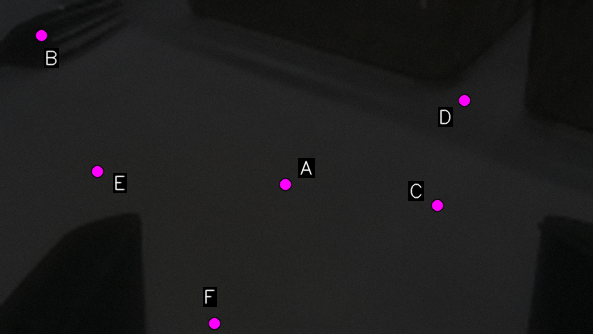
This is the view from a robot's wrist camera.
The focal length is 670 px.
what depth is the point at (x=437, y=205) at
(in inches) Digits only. 8.5
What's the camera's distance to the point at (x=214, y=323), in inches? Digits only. 7.5
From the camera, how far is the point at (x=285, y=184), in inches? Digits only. 9.2
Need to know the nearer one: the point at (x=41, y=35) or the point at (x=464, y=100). point at (x=464, y=100)
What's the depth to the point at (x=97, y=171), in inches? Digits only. 10.0
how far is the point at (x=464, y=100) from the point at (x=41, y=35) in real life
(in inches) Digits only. 8.0
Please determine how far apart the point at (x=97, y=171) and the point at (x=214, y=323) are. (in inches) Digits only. 3.6
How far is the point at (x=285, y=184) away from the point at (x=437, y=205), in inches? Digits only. 2.1
